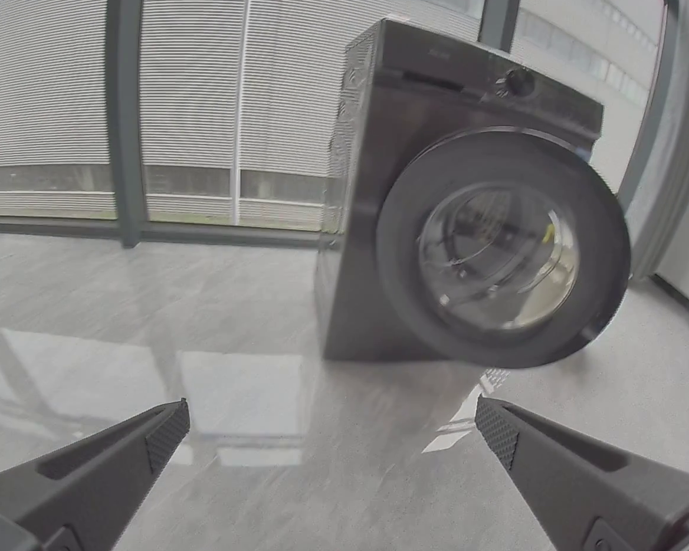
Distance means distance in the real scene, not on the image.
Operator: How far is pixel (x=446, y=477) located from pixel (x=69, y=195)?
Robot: Just about 182.2 centimeters.
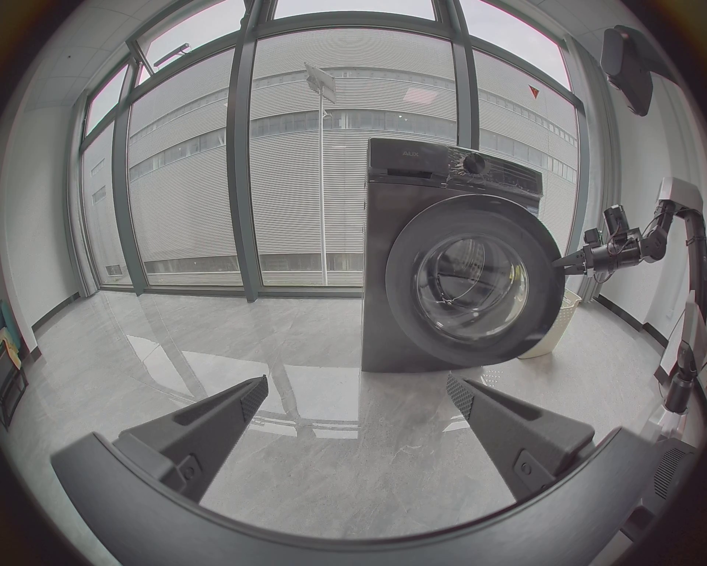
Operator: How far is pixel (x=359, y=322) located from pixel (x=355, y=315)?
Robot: Just about 8.0 centimeters.
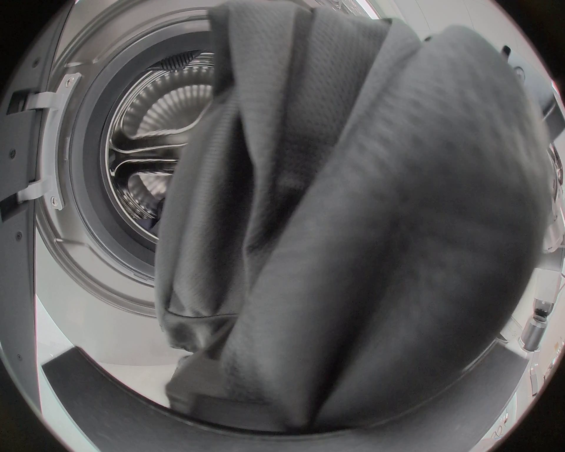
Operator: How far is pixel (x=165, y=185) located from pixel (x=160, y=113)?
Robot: Just about 18.7 centimeters.
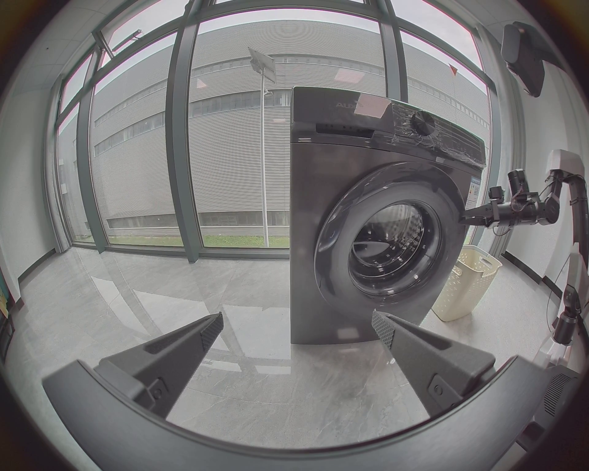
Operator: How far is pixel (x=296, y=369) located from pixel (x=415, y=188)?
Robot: Just about 70.5 centimeters.
